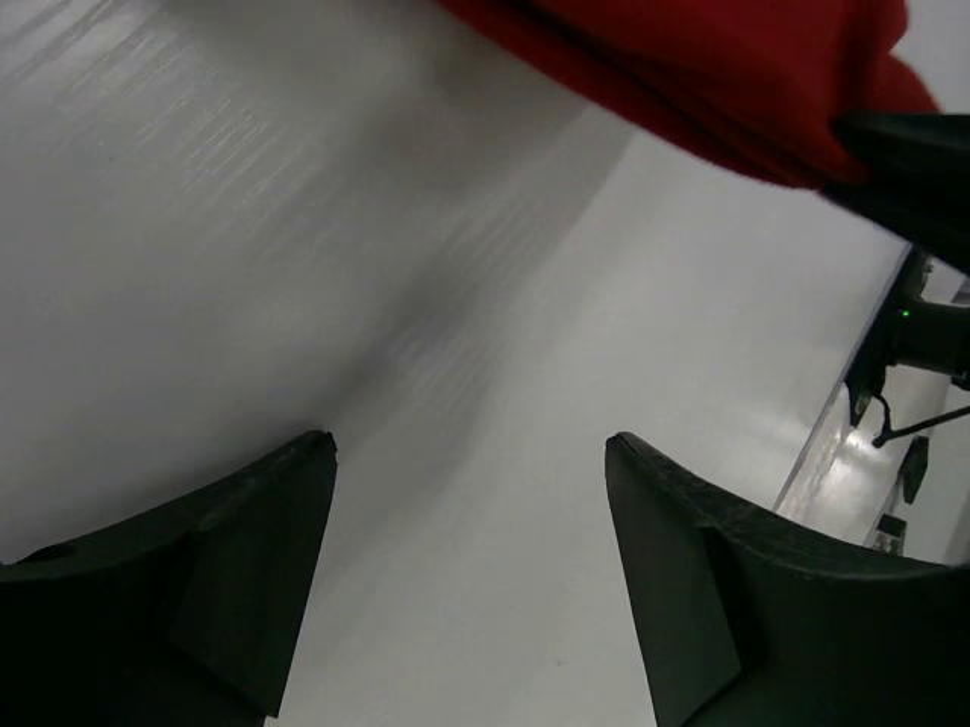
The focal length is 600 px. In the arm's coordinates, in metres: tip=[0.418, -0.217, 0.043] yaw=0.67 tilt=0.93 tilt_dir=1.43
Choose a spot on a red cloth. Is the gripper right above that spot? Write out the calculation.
Red cloth: pixel (743, 82)
Spot straight below the gripper: (406, 411)
Error right in the image ≈ 0.019 m
Error up in the image ≈ 0.078 m
Image right, in the arm's axes = (cos(yaw), sin(yaw)) = (cos(0.67), sin(0.67)) = (0.784, 0.621)
Image up, in the arm's axes = (-sin(yaw), cos(yaw)) = (-0.621, 0.784)
Move = error right · image right + error up · image up = 0.019 · (0.784, 0.621) + 0.078 · (-0.621, 0.784) = (-0.034, 0.073) m
Goal = tip + move = (0.418, -0.217) + (-0.034, 0.073) = (0.384, -0.144) m
Length of the move = √((-0.034)² + 0.073²) = 0.081 m
Lined up (within 0.02 m)? 0.081 ≥ 0.02, so no
